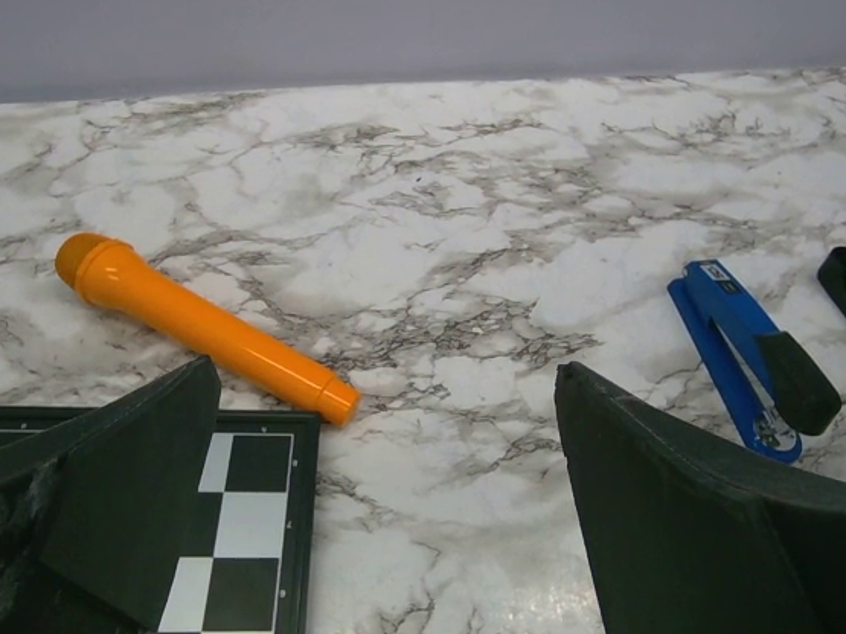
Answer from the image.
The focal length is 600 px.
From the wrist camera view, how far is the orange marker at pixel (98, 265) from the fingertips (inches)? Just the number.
12.8
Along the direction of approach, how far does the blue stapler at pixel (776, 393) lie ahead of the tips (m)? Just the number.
0.112
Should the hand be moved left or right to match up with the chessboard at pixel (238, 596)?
left
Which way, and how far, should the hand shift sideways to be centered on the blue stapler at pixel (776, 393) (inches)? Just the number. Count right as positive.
9.3
